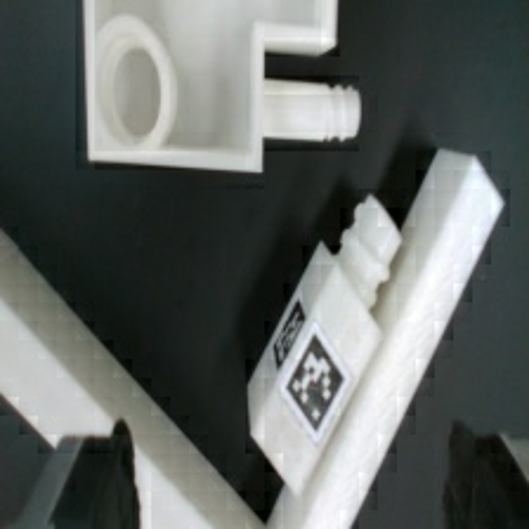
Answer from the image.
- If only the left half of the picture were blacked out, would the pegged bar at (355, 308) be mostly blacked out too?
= no
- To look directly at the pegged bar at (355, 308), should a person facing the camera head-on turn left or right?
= left
